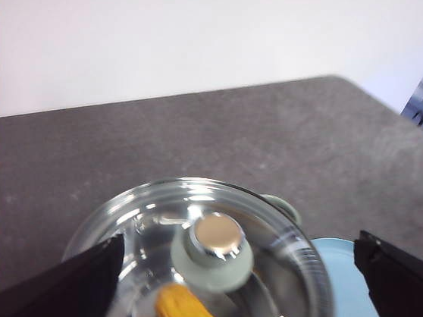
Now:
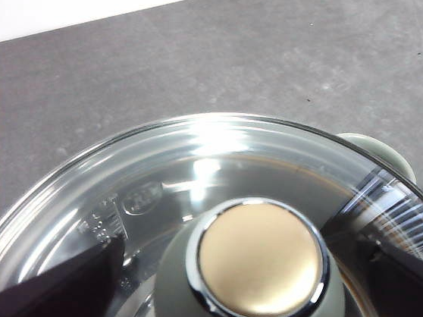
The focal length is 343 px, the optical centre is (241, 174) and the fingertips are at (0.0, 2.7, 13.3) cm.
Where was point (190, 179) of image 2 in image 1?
[179, 215]
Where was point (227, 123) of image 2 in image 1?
[201, 184]
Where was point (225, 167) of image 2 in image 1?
[198, 209]
